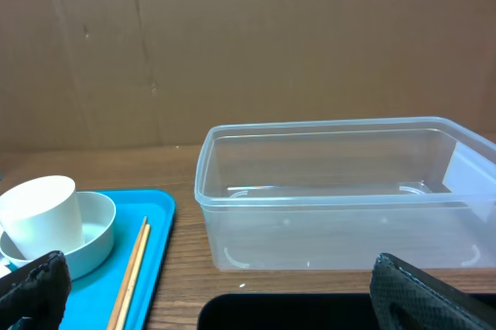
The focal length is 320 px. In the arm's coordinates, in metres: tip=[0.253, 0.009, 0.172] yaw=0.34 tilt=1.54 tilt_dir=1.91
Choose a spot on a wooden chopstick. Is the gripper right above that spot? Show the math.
Wooden chopstick: at (137, 241)
Going straight down, the gripper lands: below the picture
Offset right in the picture ≈ -0.110 m
Offset up in the picture ≈ 0.221 m
Picture right, in the arm's axes = (cos(yaw), sin(yaw)) = (cos(0.34), sin(0.34)) = (0.943, 0.333)
Picture up, in the arm's axes = (-sin(yaw), cos(yaw)) = (-0.333, 0.943)
Move = offset right × picture right + offset up × picture up = -0.110 × (0.943, 0.333) + 0.221 × (-0.333, 0.943) = (-0.177, 0.172) m
Target = tip + move = (0.253, 0.009) + (-0.177, 0.172) = (0.076, 0.181) m
Distance to move = √((-0.177)² + 0.172²) = 0.247 m
Lined up (within 0.02 m)? 0.247 ≥ 0.02, so no
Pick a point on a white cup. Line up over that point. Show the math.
White cup: at (36, 213)
Going straight down, the gripper lands: below the picture
Offset right in the picture ≈ -0.181 m
Offset up in the picture ≈ 0.172 m
Picture right, in the arm's axes = (cos(yaw), sin(yaw)) = (cos(0.34), sin(0.34)) = (0.943, 0.333)
Picture up, in the arm's axes = (-sin(yaw), cos(yaw)) = (-0.333, 0.943)
Move = offset right × picture right + offset up × picture up = -0.181 × (0.943, 0.333) + 0.172 × (-0.333, 0.943) = (-0.228, 0.102) m
Target = tip + move = (0.253, 0.009) + (-0.228, 0.102) = (0.025, 0.111) m
Distance to move = √((-0.228)² + 0.102²) = 0.250 m
Lined up already (within 0.02 m)? 0.250 ≥ 0.02, so no
